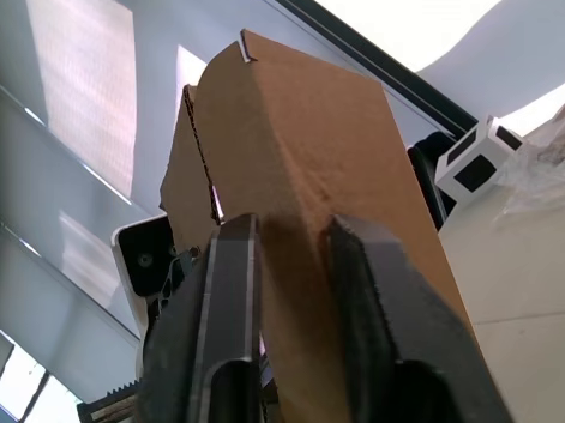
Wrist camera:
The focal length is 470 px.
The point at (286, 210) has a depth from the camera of 0.101 metres.
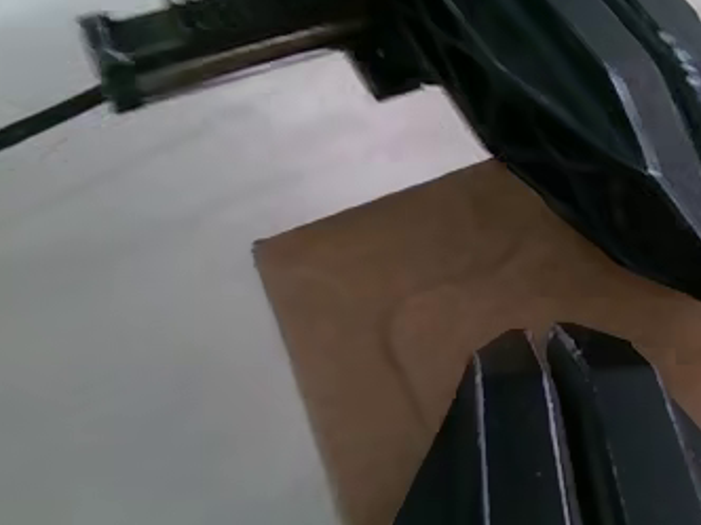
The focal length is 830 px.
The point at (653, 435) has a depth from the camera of 0.075 metres.
